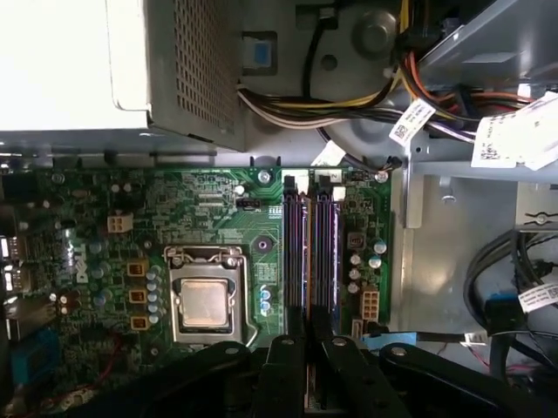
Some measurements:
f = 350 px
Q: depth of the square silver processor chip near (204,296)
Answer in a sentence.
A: The square silver processor chip near (204,296) sits about 222 millimetres away.
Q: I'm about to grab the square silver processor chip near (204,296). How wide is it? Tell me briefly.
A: About 30 millimetres, judging by the image.
